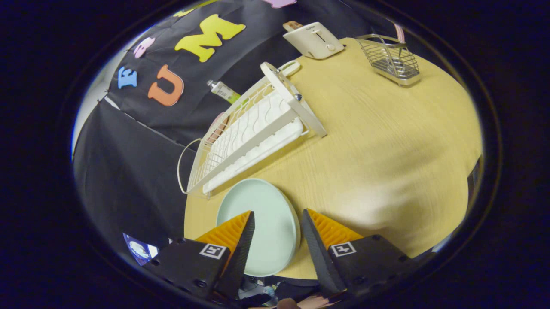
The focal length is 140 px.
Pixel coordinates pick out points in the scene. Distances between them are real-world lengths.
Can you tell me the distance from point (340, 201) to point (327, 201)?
20 mm

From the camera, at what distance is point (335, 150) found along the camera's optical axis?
200mm

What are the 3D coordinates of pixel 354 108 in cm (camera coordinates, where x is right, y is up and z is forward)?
(13.5, 10.0, 20.5)

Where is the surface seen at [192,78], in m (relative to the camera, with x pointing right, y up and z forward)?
(-0.511, 0.540, 0.556)

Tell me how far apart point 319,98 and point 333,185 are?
0.700ft

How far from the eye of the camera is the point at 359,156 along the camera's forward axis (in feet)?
0.560

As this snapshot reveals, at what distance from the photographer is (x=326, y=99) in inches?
10.05

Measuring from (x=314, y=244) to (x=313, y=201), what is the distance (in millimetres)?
100

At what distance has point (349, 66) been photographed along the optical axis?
25.1 cm

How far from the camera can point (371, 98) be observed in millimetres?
187

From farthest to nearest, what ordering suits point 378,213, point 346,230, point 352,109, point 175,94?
point 175,94 → point 352,109 → point 378,213 → point 346,230

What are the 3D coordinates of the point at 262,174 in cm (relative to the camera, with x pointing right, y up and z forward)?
(-3.3, -3.8, 27.7)

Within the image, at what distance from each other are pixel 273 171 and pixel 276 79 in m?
0.183

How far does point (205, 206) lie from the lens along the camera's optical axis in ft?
1.350

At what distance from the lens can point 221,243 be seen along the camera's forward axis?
7.6 cm

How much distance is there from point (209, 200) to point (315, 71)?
580 mm

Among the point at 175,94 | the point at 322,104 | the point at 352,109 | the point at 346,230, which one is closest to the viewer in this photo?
the point at 346,230

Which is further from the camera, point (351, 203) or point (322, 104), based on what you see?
point (322, 104)

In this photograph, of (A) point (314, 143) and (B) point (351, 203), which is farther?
(A) point (314, 143)

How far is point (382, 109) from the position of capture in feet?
0.545

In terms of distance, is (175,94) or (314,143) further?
(175,94)

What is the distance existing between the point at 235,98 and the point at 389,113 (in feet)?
1.735

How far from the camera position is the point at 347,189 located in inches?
6.25
